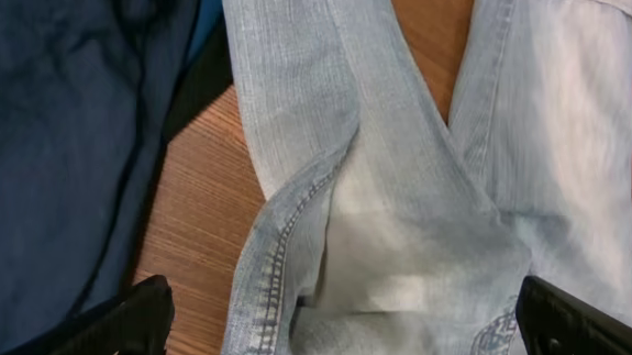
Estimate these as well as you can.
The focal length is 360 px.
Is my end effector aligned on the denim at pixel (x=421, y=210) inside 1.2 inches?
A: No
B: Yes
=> A
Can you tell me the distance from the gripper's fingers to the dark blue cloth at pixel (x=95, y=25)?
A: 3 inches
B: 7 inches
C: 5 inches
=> B
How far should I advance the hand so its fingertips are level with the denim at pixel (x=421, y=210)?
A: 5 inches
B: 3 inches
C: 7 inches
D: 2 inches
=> A
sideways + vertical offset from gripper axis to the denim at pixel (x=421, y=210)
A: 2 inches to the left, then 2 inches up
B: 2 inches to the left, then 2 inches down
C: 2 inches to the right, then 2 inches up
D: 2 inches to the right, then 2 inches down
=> D
